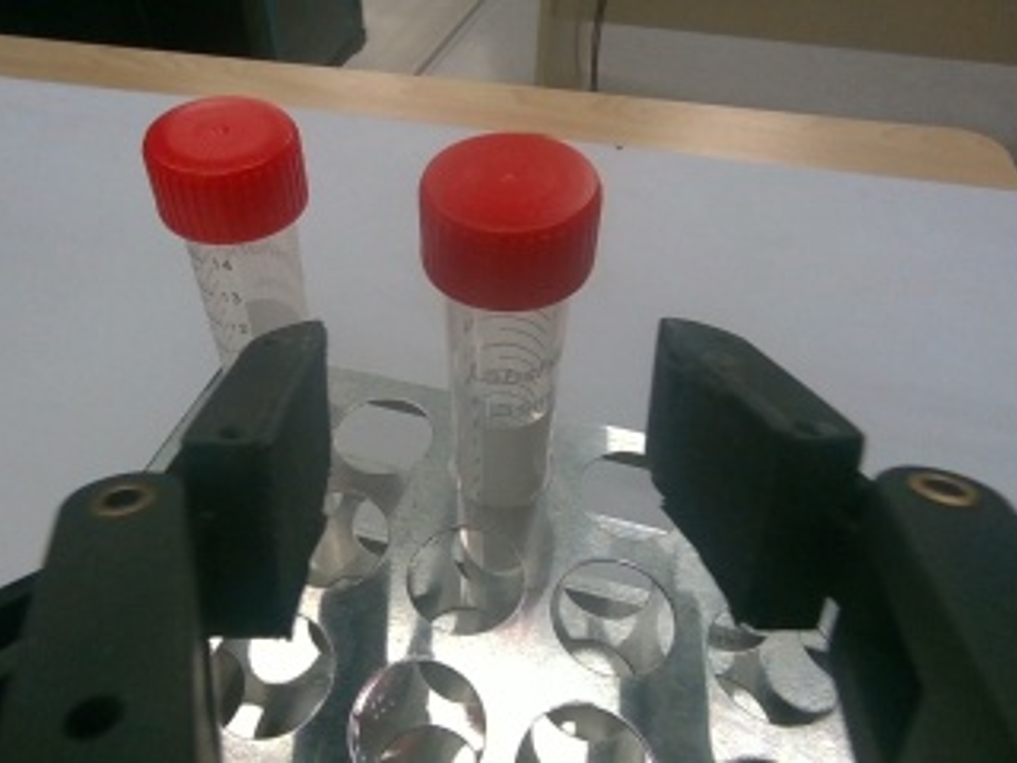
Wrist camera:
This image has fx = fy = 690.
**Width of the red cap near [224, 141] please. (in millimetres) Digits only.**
20

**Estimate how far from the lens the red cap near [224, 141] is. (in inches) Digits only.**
3.6

